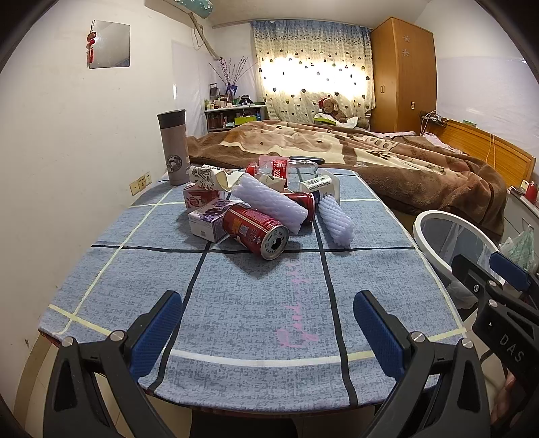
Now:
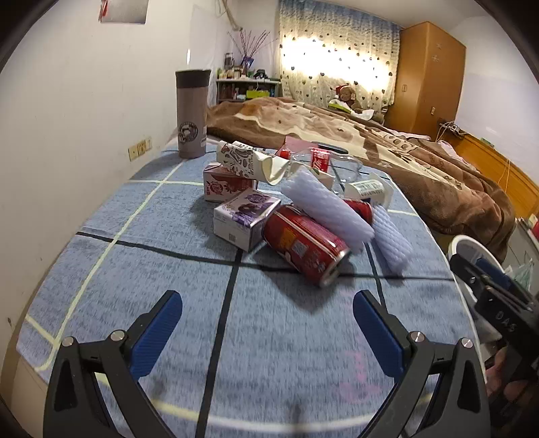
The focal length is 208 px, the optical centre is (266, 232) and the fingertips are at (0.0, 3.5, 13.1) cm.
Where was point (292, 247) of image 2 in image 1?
[239, 231]
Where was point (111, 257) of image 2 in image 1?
[118, 257]
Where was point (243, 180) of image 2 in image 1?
[212, 193]
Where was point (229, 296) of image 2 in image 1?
[197, 271]
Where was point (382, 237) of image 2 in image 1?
[327, 219]
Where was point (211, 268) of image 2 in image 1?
[187, 255]
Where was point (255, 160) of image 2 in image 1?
[212, 175]
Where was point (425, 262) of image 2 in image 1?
[379, 236]
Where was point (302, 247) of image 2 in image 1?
[245, 229]
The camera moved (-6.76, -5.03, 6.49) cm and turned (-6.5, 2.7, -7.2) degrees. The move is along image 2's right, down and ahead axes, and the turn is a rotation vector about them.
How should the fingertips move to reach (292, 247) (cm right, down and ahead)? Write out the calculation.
Match in image 1: (239, 231)
Lens distortion: small
With the camera's turn undone = (239, 231) rotated by (6.5, -2.7, 7.2) degrees = (231, 203)
Disparity in x = 231 − 292 = -61 px
Pixels from centre = 231 − 266 = -35 px
Depth = (focal length × move right − pixels from centre × move ahead) / disparity = (208 × (-6.76) − (-35) × 6.49) / (-61) = (-1406.08 − (-227.15)) / (-61) = -1178.93 / (-61) = 19.3 cm
Right of the camera = (x − centre x) × depth / focal length = (292 − 266) × 19.3 / 208 = 2.4 cm
Down from the camera = (y − centre y) × depth / focal length = (247 − 232) × 19.3 / 208 = 1.4 cm
From the fingertips = (right, down, depth) − fingertips = (2.4, 1.4, 19.3) − (0.0, 3.5, 13.1) = (2.4, -2.1, 6.2) cm
Between the fingers? no
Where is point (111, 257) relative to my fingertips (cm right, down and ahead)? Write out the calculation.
Match in image 1: (118, 257)
Lens distortion: too large to triangulate
Depth ≈ 19.4 cm
Right of the camera ≈ -18.4 cm
Down from the camera ≈ 2.9 cm
From the fingertips = (right, down, depth) − fingertips = (-18.4, 2.9, 19.4) − (0.0, 3.5, 13.1) = (-18.4, -0.6, 6.3) cm
Between the fingers? no
